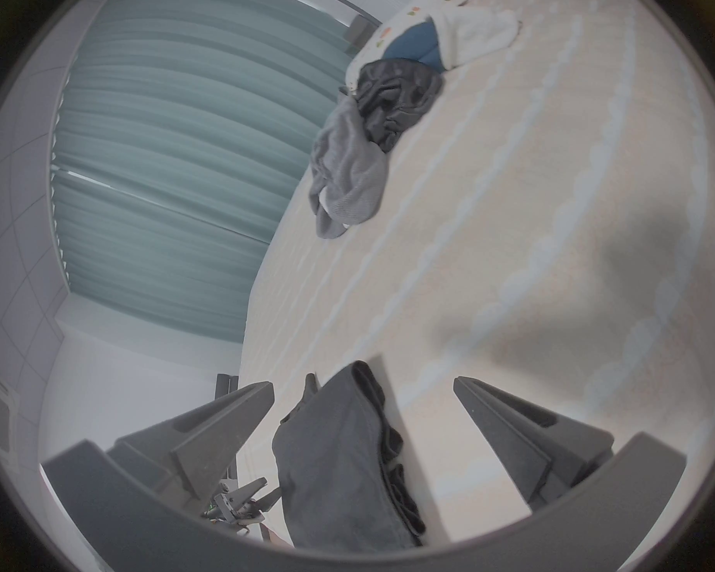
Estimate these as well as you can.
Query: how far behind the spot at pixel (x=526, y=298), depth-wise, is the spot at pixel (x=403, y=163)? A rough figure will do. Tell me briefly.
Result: About 15 cm.
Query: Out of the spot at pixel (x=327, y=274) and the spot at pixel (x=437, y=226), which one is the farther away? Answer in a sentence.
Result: That would be the spot at pixel (x=327, y=274).
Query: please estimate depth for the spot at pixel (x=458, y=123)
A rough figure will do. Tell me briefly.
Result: Roughly 17 cm from the viewpoint.
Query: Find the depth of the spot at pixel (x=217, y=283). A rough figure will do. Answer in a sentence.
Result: I'd estimate 175 cm.
